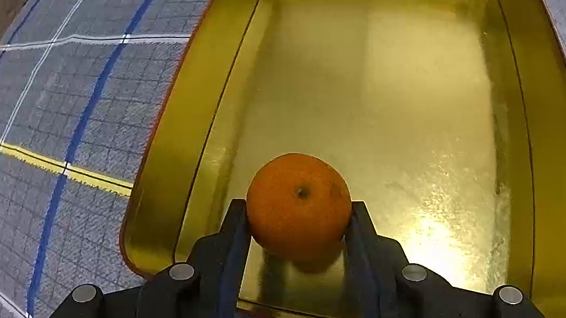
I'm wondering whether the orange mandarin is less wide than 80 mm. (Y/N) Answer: Y
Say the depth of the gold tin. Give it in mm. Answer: The depth is 121 mm.
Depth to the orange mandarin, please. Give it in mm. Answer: It's about 102 mm away.
